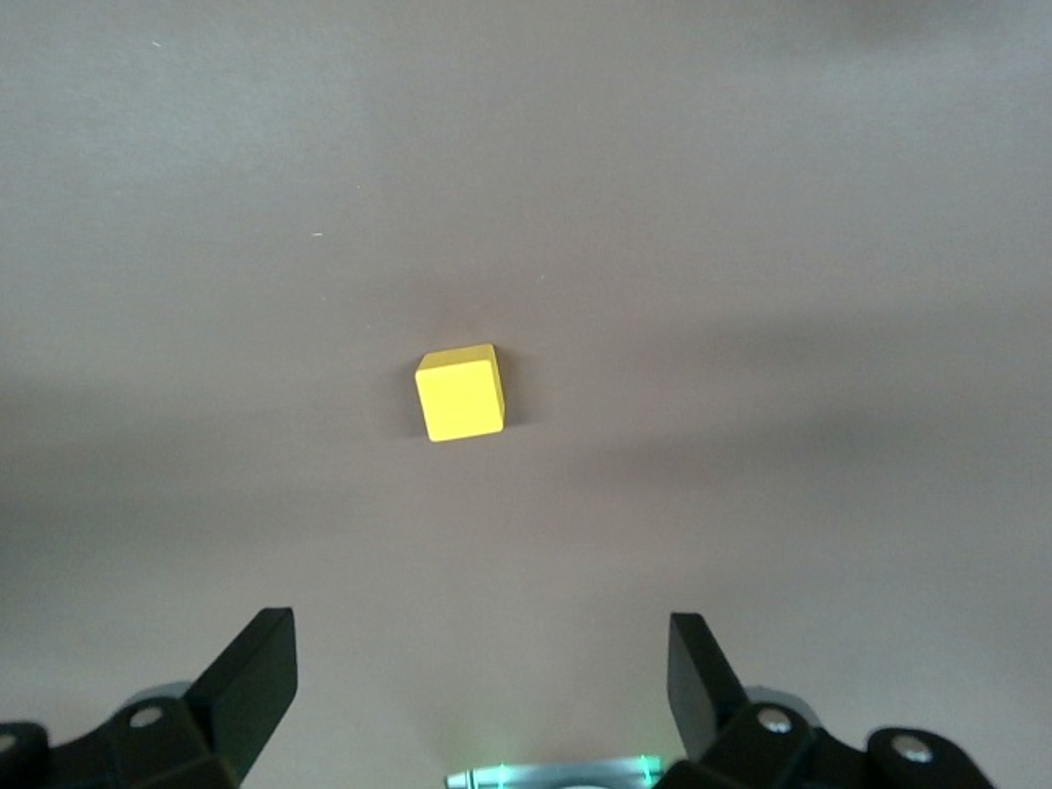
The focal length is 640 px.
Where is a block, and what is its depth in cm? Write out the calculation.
Location: (459, 396)
Opposite edges: (452, 348), (467, 437)
Span in the image = sqrt((467 - 452)**2 + (437 - 348)**2) = 90 px
Real span ~ 6.3 cm
Distance from the camera = focal length * real span / span in the image = 640 * 6.3 / 90 = 44.8 cm
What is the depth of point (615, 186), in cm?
42.1
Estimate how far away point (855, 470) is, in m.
0.486
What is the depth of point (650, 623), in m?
0.528
